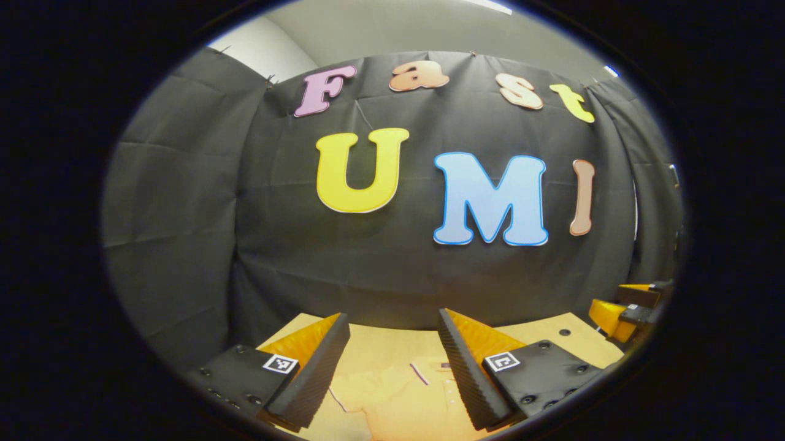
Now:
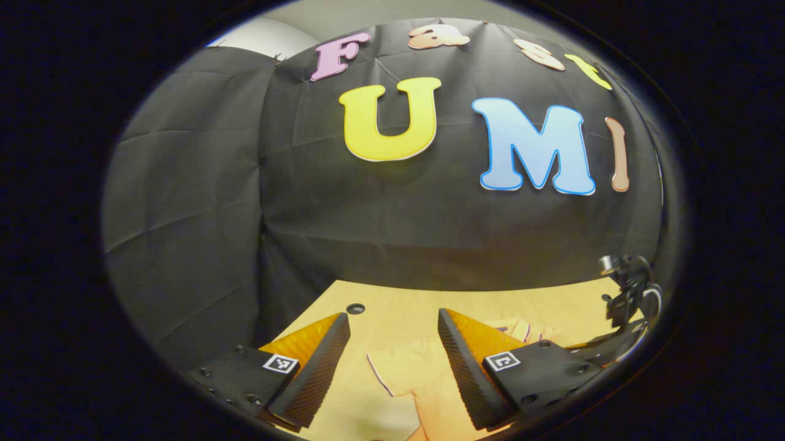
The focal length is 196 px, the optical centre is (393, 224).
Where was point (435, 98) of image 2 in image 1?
[401, 152]
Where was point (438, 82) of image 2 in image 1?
[406, 134]
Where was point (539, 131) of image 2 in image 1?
[496, 186]
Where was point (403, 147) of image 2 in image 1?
[367, 201]
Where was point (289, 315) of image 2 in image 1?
[257, 337]
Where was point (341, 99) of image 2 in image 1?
[318, 144]
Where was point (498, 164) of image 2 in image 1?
[452, 220]
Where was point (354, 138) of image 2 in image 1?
[324, 187]
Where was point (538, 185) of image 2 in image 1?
[488, 239]
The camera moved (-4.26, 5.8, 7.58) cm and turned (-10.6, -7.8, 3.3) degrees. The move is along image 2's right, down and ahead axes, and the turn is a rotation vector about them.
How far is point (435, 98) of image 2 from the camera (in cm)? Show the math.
In image 1: (401, 152)
Lens distortion: too large to triangulate
Depth ≈ 50.5 cm
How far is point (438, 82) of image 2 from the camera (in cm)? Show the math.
In image 1: (406, 134)
Lens distortion: too large to triangulate
Depth ≈ 48.9 cm
